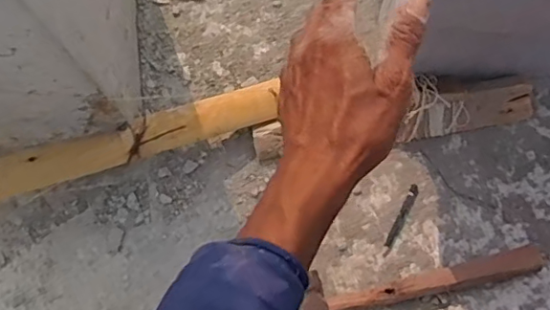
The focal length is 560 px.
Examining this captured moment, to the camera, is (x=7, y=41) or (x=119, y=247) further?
(x=119, y=247)

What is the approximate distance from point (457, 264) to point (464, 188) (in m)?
0.098

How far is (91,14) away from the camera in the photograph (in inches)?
21.02

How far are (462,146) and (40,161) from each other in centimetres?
49.1

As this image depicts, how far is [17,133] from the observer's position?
0.628 meters

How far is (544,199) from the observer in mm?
678

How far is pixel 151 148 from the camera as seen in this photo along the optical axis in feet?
2.096

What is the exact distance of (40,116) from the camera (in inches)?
22.99

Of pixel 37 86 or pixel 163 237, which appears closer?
pixel 37 86

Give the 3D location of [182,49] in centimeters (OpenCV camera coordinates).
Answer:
(-12.0, -14.0, 74.2)

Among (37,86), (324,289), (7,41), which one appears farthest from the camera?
(324,289)

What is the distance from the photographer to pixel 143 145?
0.635 metres

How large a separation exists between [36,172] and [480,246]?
0.507 meters

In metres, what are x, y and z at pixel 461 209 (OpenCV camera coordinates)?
(0.231, 0.066, 0.679)

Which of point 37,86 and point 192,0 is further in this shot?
point 192,0

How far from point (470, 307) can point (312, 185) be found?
17.09 inches

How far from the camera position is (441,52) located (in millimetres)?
661

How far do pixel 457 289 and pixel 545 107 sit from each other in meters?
0.270

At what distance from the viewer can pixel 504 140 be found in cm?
70.0

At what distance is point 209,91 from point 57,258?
0.881 feet

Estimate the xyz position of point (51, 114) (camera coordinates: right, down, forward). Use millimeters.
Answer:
(-225, -42, 582)

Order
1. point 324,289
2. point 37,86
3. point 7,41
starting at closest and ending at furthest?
point 7,41 < point 37,86 < point 324,289

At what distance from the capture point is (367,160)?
12.33 inches
